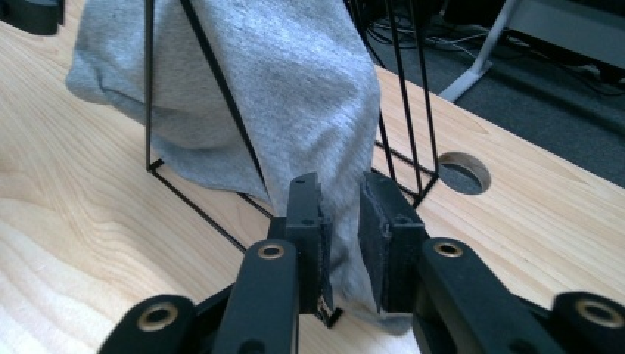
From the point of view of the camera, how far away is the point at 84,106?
1.012 feet

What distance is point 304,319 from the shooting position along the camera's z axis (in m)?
0.201

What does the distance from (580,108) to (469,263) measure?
71.28 inches

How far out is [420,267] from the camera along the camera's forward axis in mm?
70

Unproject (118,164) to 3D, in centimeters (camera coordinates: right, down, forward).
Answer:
(-16.3, -1.0, 26.8)

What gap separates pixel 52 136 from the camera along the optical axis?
0.284 metres

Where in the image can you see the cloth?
[258,96]

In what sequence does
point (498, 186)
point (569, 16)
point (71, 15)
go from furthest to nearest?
point (569, 16) > point (71, 15) > point (498, 186)

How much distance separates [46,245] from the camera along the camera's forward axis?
0.222 meters

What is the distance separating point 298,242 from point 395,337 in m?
0.160

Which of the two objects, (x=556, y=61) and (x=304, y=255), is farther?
(x=556, y=61)

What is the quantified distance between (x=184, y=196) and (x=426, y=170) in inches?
8.04

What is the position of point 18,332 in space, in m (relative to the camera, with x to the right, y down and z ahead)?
(-0.173, 0.092, 0.189)

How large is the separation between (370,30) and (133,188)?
5.614 feet

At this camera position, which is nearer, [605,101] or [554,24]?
[554,24]

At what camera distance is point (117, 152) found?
0.906ft

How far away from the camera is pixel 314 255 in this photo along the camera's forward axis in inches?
2.95

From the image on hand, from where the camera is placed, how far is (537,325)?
5.1cm
